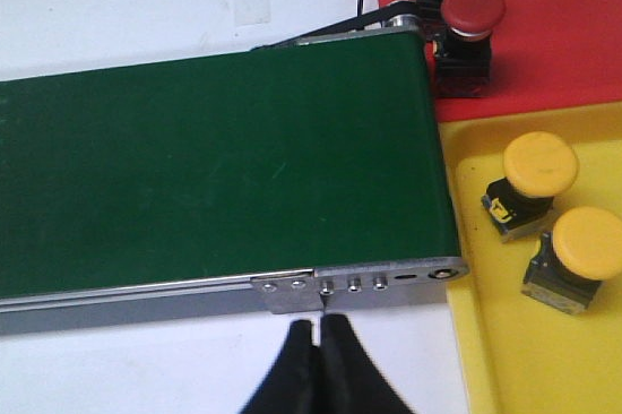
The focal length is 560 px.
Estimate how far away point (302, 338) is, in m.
0.101
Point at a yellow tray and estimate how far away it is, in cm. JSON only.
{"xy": [575, 394], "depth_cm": 31.6}
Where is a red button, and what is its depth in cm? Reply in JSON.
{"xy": [472, 7], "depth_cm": 34.0}
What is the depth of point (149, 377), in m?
0.346
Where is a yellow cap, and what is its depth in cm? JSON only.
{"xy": [593, 243], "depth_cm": 27.6}
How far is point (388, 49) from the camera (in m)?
0.344
